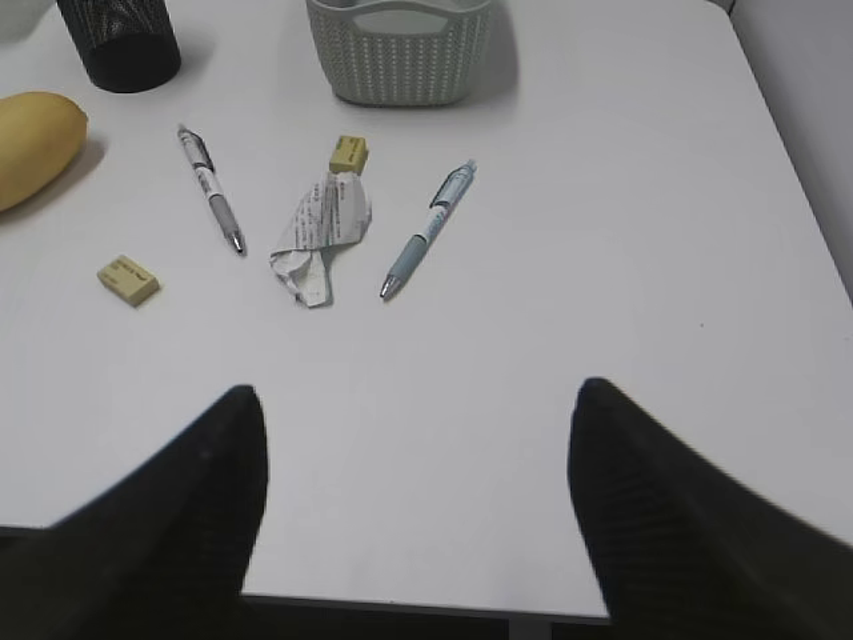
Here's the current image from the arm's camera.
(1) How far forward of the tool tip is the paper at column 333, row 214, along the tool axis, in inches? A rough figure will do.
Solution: Close to 12 in.
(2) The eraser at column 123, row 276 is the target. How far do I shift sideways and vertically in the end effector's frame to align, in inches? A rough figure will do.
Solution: Shift 7 in left and 3 in down.
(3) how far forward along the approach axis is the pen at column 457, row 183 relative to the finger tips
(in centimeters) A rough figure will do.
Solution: 37 cm along the approach axis.
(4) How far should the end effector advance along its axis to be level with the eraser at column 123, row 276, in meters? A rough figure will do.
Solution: Around 0.28 m forward.
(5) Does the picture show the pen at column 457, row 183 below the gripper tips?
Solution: No.
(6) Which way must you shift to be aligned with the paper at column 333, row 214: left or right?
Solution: I'd say left.
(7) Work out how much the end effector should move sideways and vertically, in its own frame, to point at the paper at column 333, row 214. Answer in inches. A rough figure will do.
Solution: You'd move 2 in left and 2 in down.
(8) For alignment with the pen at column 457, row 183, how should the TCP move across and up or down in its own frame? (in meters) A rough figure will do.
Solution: Go 0.03 m right and 0.05 m down.
